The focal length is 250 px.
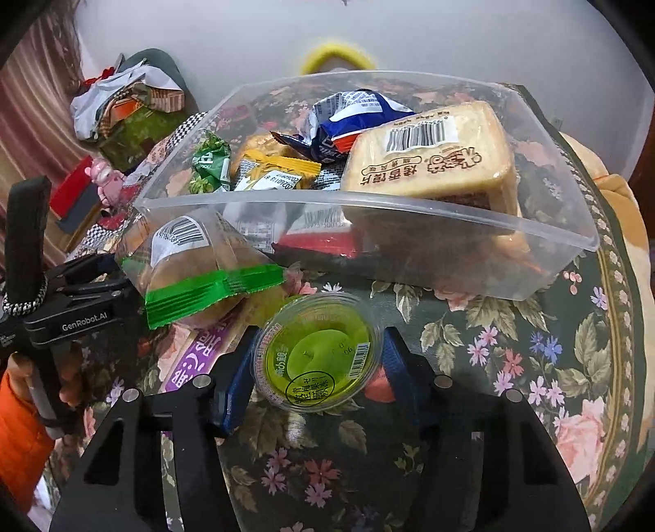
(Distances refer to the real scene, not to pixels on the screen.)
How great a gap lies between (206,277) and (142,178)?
0.92 metres

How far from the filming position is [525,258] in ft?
0.27

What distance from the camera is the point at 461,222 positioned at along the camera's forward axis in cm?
7.8

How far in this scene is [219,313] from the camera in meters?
0.11

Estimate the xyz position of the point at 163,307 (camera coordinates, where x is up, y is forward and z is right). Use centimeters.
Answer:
(-1.1, 6.9, -5.0)

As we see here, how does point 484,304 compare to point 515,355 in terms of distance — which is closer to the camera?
point 515,355

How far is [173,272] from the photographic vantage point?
7.9 centimetres

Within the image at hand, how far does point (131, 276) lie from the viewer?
119mm

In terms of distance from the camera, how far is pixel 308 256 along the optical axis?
0.461 ft

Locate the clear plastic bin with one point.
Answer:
(409,245)

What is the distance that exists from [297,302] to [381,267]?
0.06 meters

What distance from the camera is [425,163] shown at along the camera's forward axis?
87mm

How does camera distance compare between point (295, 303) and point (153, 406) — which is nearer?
point (153, 406)

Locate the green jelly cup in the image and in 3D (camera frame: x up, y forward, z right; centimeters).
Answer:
(319, 356), at (-3.3, 9.6, 0.0)

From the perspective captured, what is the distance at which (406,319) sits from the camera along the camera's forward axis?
0.425ft

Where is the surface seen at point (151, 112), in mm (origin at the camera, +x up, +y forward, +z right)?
(868, 944, -920)

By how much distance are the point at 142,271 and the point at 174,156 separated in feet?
0.29

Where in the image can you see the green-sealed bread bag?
[196,266]

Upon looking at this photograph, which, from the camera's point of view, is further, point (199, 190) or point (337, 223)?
point (199, 190)
